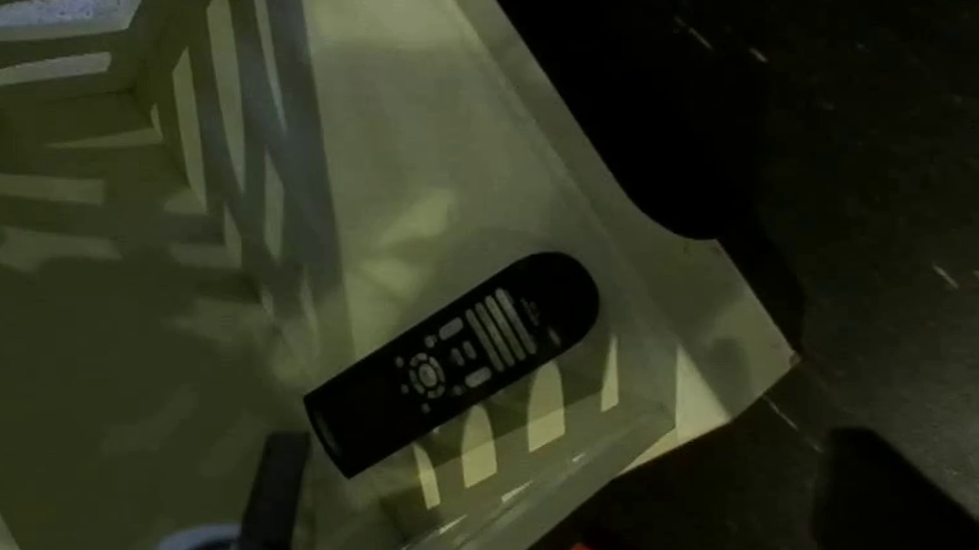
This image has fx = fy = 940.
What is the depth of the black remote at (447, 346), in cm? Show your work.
Real size ~ 5.4 cm
Edges: (428, 316), (481, 400)
Size in pixels = sqrt((481 - 428)**2 + (400 - 316)**2) = 99 px
Depth = focal length * real size / size in pixels = 940 * 5.4 / 99 = 51.3 cm
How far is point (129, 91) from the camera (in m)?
0.667
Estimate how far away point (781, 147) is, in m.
0.483
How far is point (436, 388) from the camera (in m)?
0.531
